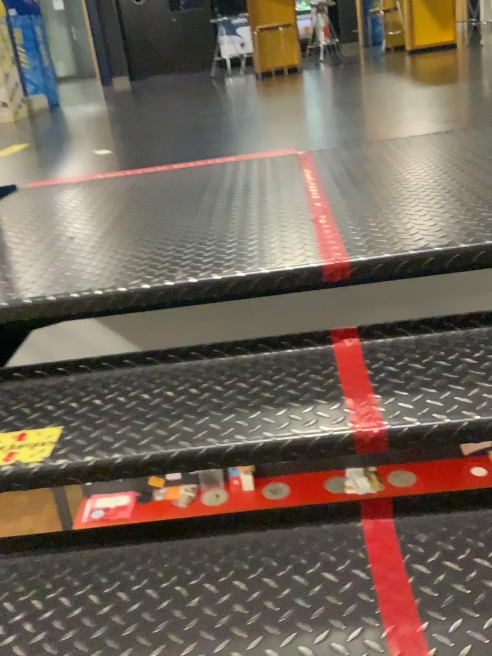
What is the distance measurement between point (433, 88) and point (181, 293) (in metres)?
2.64

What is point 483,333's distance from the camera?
1.35m

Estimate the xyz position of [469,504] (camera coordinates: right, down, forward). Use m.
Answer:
(0.35, 0.28, 1.14)

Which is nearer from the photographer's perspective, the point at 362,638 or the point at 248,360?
the point at 362,638

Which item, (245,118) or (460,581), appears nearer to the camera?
(460,581)

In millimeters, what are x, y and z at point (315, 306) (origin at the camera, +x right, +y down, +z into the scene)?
(224, -70, 2300)

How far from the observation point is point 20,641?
3.34 feet

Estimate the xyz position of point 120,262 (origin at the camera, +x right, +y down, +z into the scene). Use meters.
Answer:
(-0.26, -0.13, 1.46)

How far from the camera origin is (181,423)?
1.18 meters

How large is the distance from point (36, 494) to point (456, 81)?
314 cm

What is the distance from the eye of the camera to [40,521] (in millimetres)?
1184

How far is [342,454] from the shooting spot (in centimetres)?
111

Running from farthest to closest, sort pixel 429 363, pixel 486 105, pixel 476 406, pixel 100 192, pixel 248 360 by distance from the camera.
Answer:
pixel 486 105 > pixel 100 192 > pixel 248 360 > pixel 429 363 > pixel 476 406

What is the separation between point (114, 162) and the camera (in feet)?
8.56

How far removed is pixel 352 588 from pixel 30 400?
66cm

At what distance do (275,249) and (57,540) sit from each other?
671 millimetres

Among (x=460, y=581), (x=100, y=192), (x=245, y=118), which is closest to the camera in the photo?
(x=460, y=581)

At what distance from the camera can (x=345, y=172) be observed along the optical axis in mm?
1956

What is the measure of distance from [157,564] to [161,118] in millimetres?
2903

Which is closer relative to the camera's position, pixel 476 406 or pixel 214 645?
pixel 214 645

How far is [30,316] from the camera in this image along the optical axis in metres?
1.36

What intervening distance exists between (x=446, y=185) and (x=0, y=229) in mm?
1141

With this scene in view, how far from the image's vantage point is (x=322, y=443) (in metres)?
1.11
